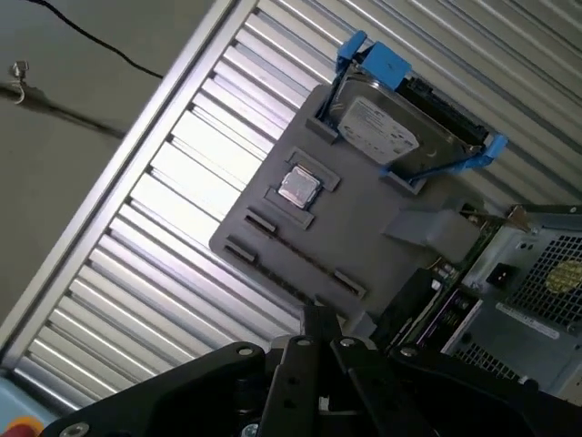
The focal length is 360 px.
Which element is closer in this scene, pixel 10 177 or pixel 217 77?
pixel 217 77

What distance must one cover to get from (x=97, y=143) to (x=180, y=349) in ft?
3.099

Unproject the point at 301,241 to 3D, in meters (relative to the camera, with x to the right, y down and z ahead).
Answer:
(0.010, 0.019, 0.370)

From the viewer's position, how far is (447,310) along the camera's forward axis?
0.363 meters

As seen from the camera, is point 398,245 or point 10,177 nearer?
point 398,245

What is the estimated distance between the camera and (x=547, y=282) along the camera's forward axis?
0.961 feet

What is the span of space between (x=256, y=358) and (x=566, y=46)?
1.480ft

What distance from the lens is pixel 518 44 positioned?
37.0cm

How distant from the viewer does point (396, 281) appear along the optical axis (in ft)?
1.228

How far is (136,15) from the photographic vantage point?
1.072 metres

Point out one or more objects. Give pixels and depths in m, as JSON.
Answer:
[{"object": "grey holder", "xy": [364, 209], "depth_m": 0.370}, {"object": "ram", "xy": [306, 263], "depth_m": 0.372}]

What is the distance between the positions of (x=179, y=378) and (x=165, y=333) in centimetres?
31.9

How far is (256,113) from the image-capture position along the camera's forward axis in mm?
371

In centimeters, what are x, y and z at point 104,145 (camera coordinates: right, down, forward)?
(-58.0, -23.9, 110.2)

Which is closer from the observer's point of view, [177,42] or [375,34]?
[375,34]

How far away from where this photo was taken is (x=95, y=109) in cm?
109.7

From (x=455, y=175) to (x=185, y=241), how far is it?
292 millimetres

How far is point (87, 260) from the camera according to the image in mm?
379
